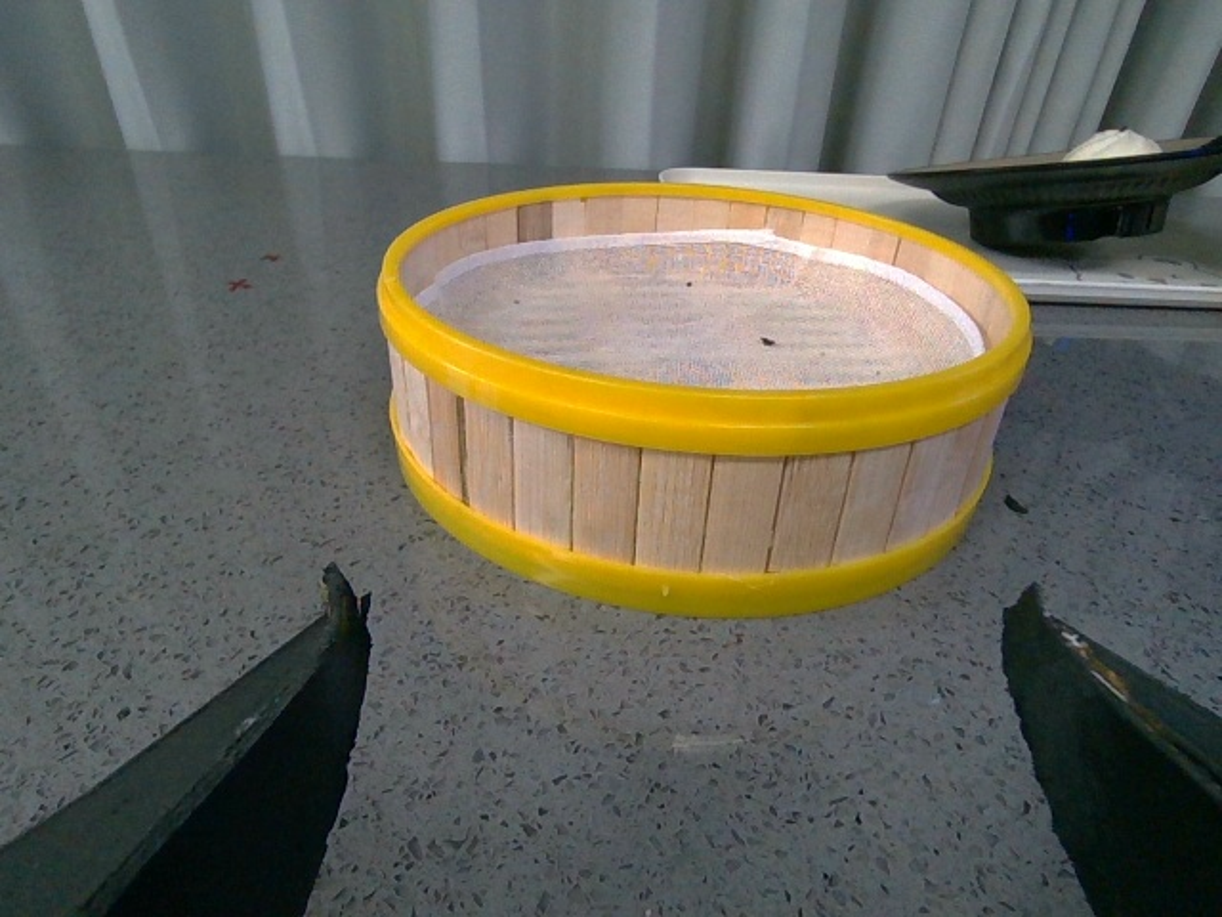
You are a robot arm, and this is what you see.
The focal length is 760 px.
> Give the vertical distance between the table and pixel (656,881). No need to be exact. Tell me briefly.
It's 0cm up.
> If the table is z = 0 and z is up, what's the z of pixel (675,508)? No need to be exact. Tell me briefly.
Its height is 3cm.
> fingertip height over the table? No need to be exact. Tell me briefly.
The tips are 7cm up.
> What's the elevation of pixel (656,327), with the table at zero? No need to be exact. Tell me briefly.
It's 3cm up.
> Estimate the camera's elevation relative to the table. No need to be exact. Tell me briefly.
It's 15cm up.
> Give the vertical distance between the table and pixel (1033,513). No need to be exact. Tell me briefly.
It's 0cm up.
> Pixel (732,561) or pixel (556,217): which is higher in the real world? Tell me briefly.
Pixel (556,217) is higher.
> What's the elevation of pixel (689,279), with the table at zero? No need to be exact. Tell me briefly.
It's 3cm up.
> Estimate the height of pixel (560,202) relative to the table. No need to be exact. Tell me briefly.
It's 6cm up.
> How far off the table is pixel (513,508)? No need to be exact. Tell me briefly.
Its height is 2cm.
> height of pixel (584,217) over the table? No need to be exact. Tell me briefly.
Its height is 5cm.
